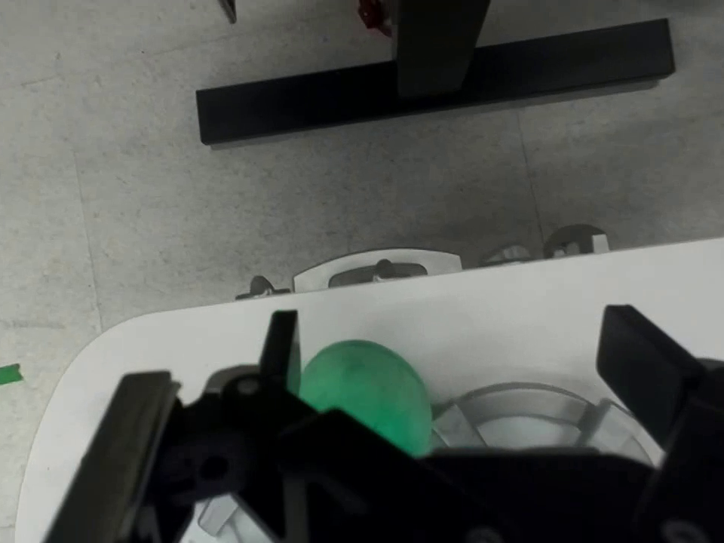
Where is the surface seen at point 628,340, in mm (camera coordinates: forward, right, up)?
(146, 70, -18)

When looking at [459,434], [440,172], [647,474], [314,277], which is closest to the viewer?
[647,474]

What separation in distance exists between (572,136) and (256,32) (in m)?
0.44

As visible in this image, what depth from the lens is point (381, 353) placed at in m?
0.25

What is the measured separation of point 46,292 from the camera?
75.5 centimetres

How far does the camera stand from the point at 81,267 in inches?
29.64

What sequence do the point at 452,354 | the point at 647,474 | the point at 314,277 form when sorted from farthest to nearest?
the point at 314,277, the point at 452,354, the point at 647,474

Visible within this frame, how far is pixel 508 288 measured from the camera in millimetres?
291

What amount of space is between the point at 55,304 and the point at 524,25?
0.73 metres

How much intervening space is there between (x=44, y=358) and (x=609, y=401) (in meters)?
0.74

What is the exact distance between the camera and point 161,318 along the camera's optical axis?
30.1 cm

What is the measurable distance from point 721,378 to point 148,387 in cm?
11.9

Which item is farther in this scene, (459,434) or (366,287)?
(366,287)

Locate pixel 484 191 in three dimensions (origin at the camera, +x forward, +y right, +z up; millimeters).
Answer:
(714, 157, 102)

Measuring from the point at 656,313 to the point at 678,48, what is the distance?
57.7 cm

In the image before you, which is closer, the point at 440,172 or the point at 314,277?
the point at 314,277

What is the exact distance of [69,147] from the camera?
0.76 metres

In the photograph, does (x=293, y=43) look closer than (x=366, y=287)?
No

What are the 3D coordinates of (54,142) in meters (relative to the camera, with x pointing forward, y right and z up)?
(0.759, -0.424, 0.177)

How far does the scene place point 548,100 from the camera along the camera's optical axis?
2.347ft

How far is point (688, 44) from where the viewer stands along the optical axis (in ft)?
2.32

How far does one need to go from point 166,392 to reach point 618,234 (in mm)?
693

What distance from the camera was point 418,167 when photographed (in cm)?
72.3
